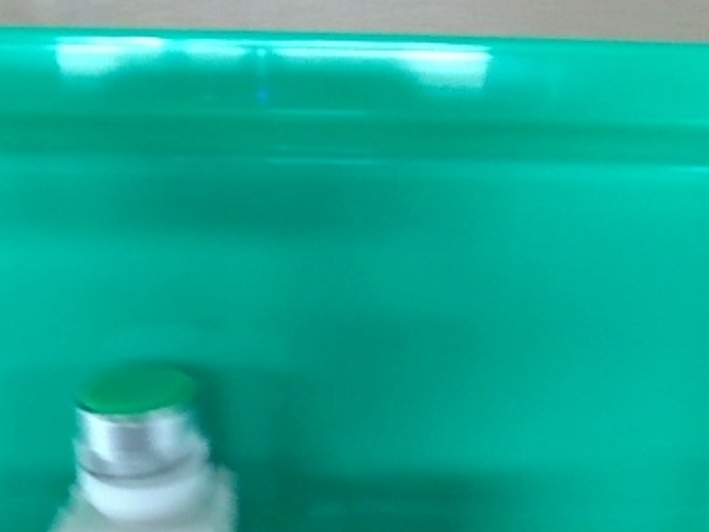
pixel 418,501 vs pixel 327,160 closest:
Pixel 327,160.
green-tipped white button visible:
Yep.
